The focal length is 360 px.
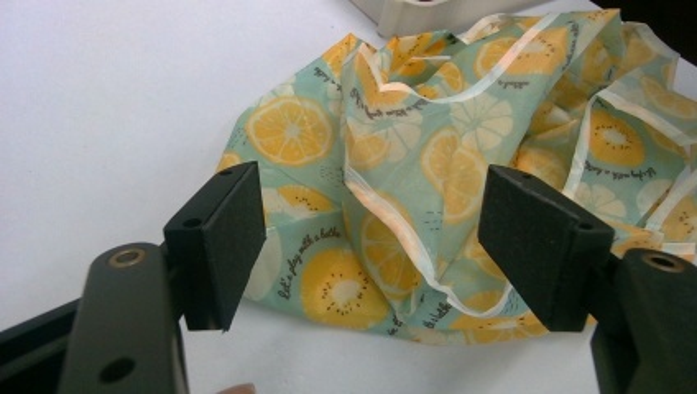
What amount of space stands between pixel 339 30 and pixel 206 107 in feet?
0.482

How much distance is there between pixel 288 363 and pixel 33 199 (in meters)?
0.160

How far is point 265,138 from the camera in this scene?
0.213m

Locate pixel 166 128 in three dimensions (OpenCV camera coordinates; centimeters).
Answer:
(-11.6, -4.4, 22.7)

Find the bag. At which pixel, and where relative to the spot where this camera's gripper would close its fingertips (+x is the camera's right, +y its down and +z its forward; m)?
(395, 222), offset (0.015, 0.015, 0.043)

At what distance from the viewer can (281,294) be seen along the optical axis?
166 mm

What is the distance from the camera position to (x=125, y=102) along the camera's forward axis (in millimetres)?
232

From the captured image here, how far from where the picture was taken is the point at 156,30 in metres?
0.274

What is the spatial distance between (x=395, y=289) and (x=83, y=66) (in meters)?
0.253

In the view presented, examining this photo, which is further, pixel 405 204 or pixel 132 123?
pixel 132 123

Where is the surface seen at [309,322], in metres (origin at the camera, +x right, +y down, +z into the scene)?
(-0.020, 0.064, 0.181)

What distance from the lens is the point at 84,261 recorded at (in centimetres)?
17.6

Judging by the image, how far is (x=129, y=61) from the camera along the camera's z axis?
251 mm

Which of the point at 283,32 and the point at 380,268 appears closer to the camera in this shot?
the point at 380,268

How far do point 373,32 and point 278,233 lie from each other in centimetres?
23.7

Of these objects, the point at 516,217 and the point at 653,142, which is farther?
the point at 653,142

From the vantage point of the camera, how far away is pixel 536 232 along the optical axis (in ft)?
0.286

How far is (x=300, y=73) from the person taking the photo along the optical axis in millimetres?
237
